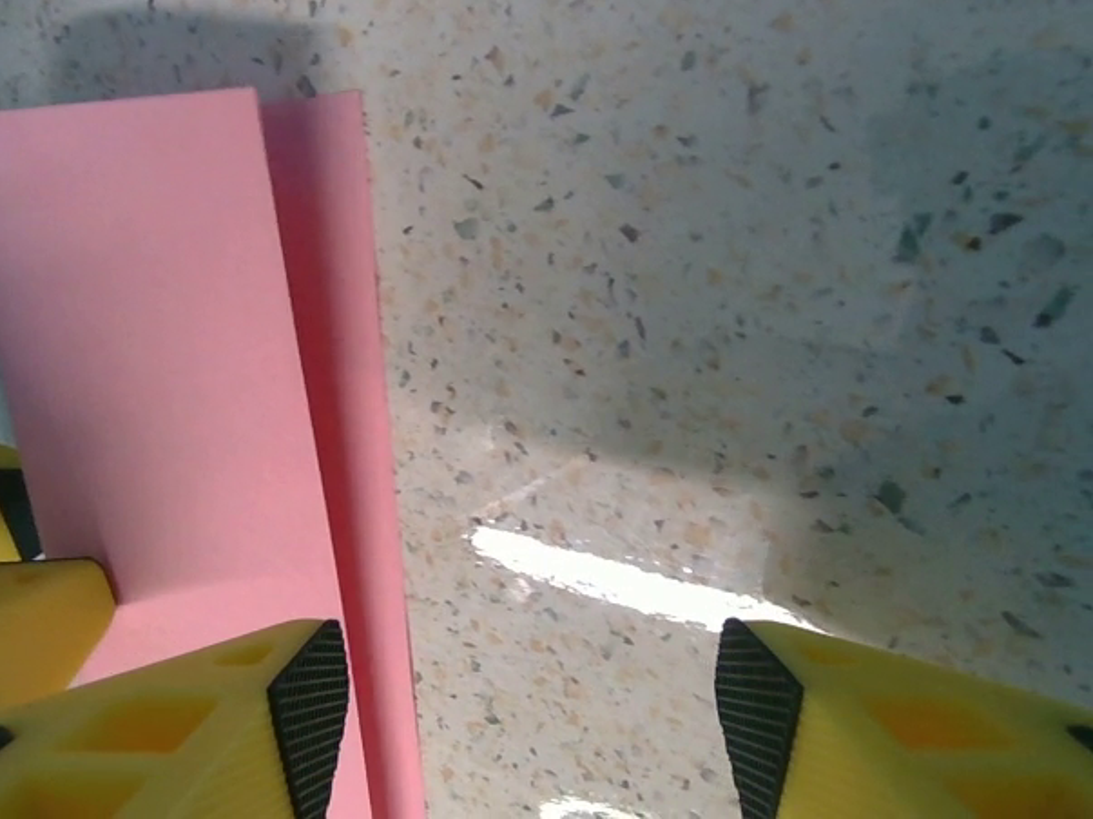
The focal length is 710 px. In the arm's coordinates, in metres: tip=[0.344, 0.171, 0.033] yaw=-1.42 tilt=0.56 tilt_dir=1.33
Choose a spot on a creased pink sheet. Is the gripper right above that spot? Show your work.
Creased pink sheet: at (116, 220)
Spot straight below the gripper: (610, 570)
Error right in the picture ≈ -0.091 m
Error up in the picture ≈ 0.055 m
Picture right, in the arm's axes = (cos(yaw), sin(yaw)) = (cos(-1.42), sin(-1.42)) = (0.150, -0.989)
Picture up, in the arm's axes = (-sin(yaw), cos(yaw)) = (0.989, 0.150)
Move = error right × picture right + error up × picture up = -0.091 × (0.150, -0.989) + 0.055 × (0.989, 0.150) = (0.041, 0.098) m
Target = tip + move = (0.344, 0.171) + (0.041, 0.098) = (0.385, 0.269) m
Length of the move = √(0.041² + 0.098²) = 0.106 m
Lined up (within 0.02 m)? 0.106 ≥ 0.02, so no
